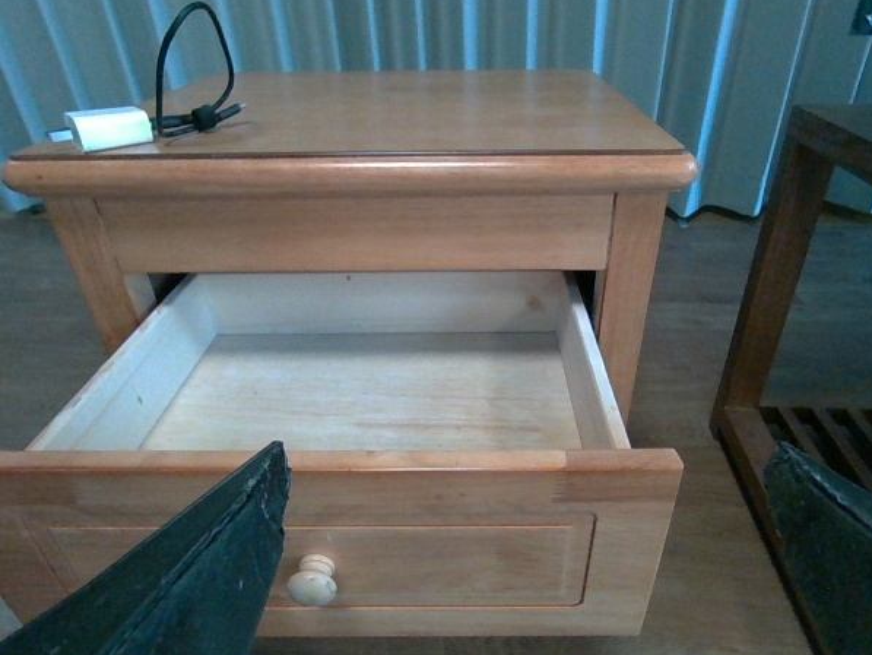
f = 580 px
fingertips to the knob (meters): 0.237
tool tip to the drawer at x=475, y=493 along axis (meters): 0.128
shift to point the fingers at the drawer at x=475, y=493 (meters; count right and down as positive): -0.005, 0.142
